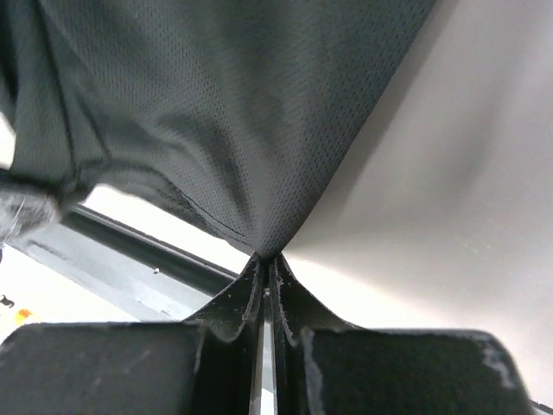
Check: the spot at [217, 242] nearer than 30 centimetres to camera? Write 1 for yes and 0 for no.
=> 1
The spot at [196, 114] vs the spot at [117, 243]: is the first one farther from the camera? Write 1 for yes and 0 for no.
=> 0
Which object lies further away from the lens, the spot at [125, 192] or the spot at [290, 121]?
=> The spot at [125, 192]
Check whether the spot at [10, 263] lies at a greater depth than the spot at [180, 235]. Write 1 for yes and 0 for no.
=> 1
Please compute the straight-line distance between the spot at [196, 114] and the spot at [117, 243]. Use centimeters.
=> Approx. 18 centimetres
